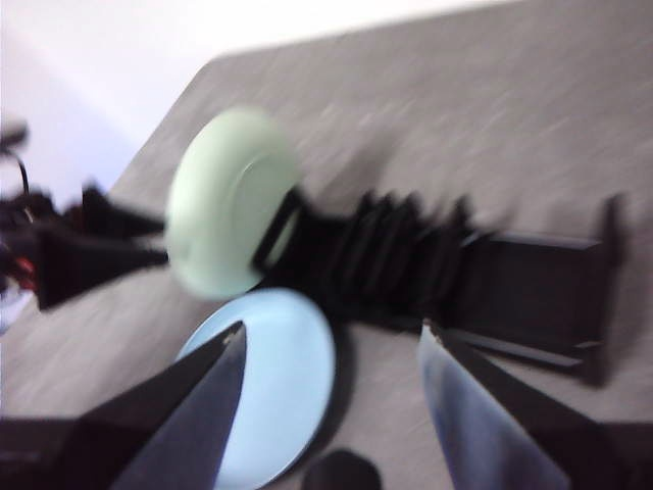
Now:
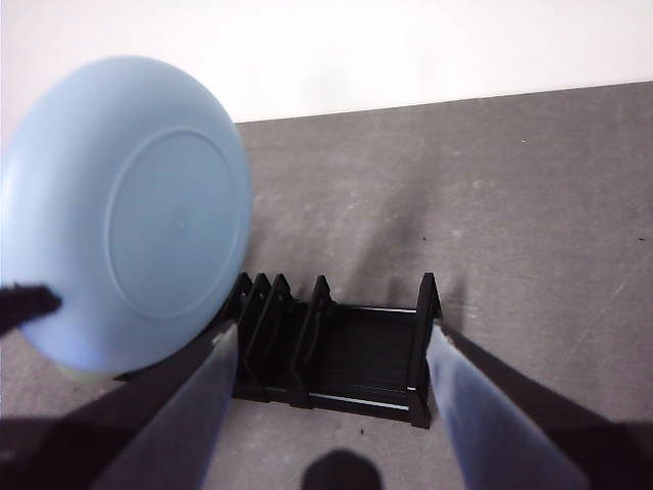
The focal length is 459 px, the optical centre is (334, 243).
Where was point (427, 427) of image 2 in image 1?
[599, 385]
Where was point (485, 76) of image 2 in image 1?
out of view
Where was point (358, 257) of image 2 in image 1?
[510, 175]
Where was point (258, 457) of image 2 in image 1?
[387, 392]
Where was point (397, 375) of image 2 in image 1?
[560, 319]
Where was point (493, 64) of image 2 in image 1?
out of view
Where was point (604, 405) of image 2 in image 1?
out of view
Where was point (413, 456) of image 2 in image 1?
hidden
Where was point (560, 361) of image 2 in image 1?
out of view
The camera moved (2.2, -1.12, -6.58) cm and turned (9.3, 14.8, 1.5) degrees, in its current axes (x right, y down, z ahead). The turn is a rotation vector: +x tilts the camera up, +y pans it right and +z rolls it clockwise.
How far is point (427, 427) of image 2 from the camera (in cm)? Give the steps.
Same point in image 1: (599, 385)
Lens distortion: small
Corrected for the turn = (599, 385) rotated by (-9.3, -14.8, -1.5) degrees = (474, 446)
Shift in x = 474 - 427 = 47 px
Pixels from centre = 474 - 334 = 140 px
Depth = (focal length × move right - pixels from centre × move ahead) / shift = (459 × 2.2 - 140 × (-6.58)) / 47 = (1009.8 - (-921.2)) / 47 = 1931 / 47 = 41.1 cm
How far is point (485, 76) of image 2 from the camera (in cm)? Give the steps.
Same point in image 1: out of view, so can't triangulate
Depth by eye ≈ 70.2 cm
